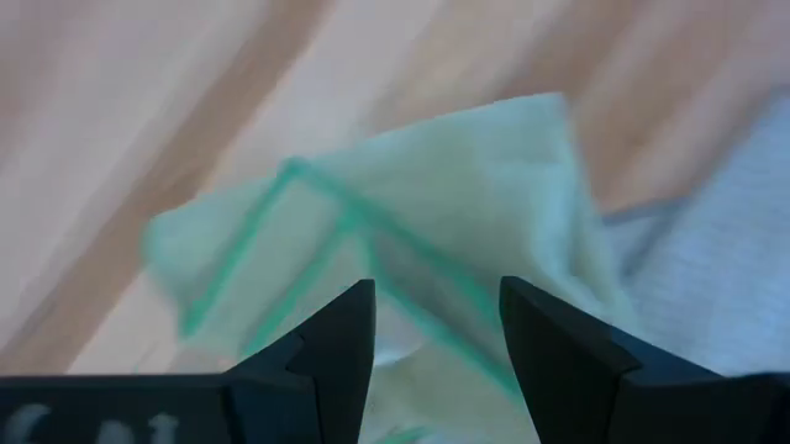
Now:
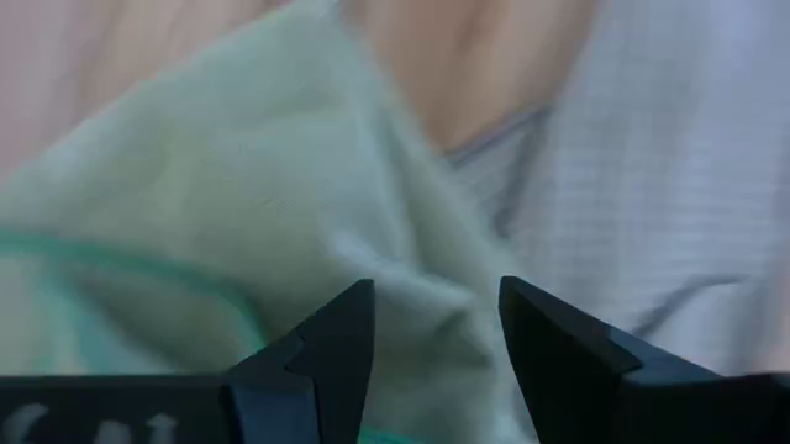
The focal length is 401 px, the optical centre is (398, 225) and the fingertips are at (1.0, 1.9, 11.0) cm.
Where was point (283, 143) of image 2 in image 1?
[510, 176]
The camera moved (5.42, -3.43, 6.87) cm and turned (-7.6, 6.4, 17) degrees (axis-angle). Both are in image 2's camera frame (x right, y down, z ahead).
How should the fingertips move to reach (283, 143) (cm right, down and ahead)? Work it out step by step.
Match in image 1: (510, 176)
Lens distortion: small
With the camera's turn undone = (510, 176) rotated by (7.6, -6.4, -17) degrees = (439, 99)
Parallax in x = 439 - 283 = 156 px
Pixels from centre = 439 - 398 = 41 px
Depth = (focal length * move right - pixels from centre * move ahead) / parallax = (401 * 5.42 - 41 * 6.87) / 156 = (2173.42 - 281.67) / 156 = 1891.75 / 156 = 12.1 cm
Right of the camera = (x - centre x) * depth / focal length = (283 - 398) * 12.1 / 401 = -3.5 cm
Down from the camera = (y - centre y) * depth / focal length = (143 - 225) * 12.1 / 401 = -2.5 cm
From the fingertips = (right, down, depth) - fingertips = (-3.5, -2.5, 12.1) - (1.0, 1.9, 11.0) = (-4.5, -4.4, 1.1) cm
Between the fingers? no
